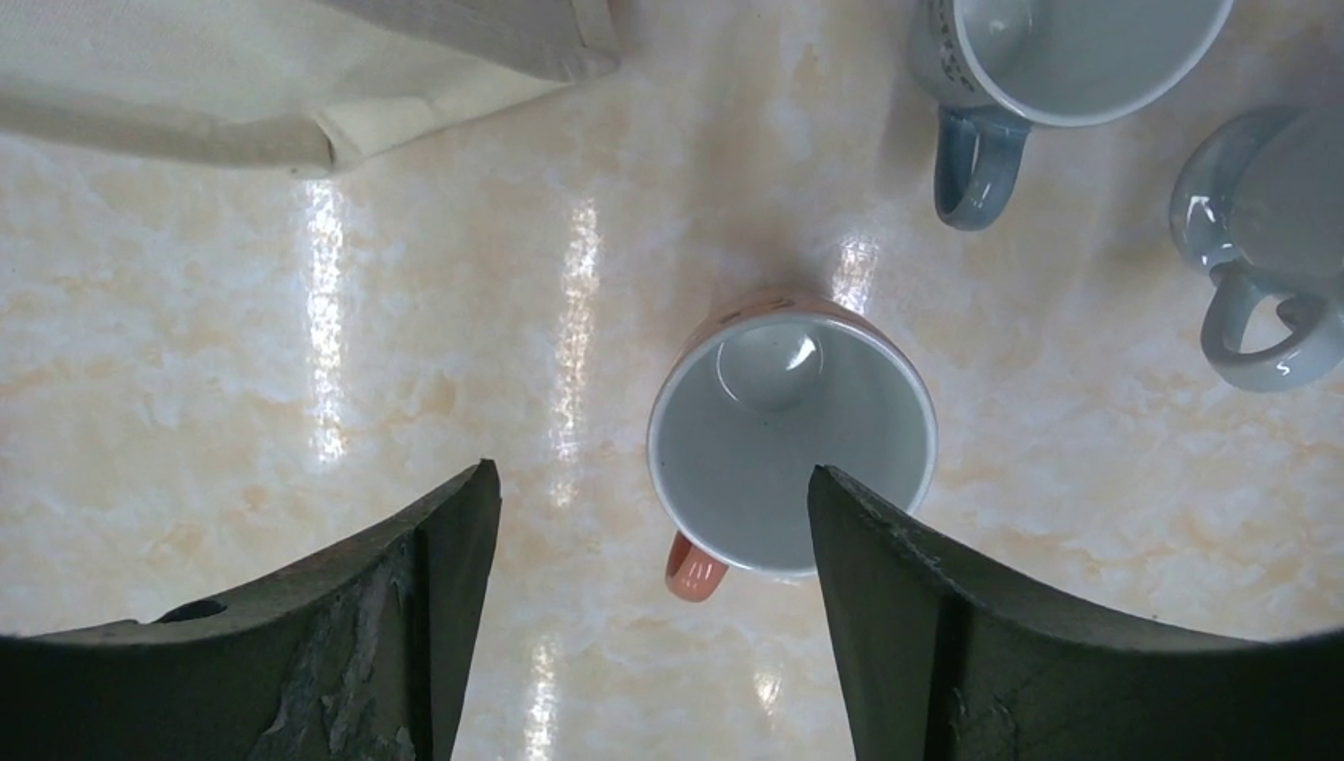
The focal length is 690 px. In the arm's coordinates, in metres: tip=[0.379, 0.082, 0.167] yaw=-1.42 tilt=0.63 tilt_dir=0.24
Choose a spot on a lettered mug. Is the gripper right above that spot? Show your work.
Lettered mug: at (1257, 198)
Where the gripper would land: (667, 420)
Offset right in the image: about 0.187 m
Offset up in the image: about 0.063 m
Image right, in the arm's axes = (cos(yaw), sin(yaw)) = (cos(-1.42), sin(-1.42)) = (0.150, -0.989)
Image up, in the arm's axes = (-sin(yaw), cos(yaw)) = (0.989, 0.150)
Move = offset right * image right + offset up * image up = 0.187 * (0.150, -0.989) + 0.063 * (0.989, 0.150) = (0.090, -0.175) m
New position = tip + move = (0.379, 0.082) + (0.090, -0.175) = (0.469, -0.093) m
Length of the move = sqrt(0.090^2 + (-0.175)^2) = 0.197 m
Lined up (within 0.02 m)? 0.197 >= 0.02, so no
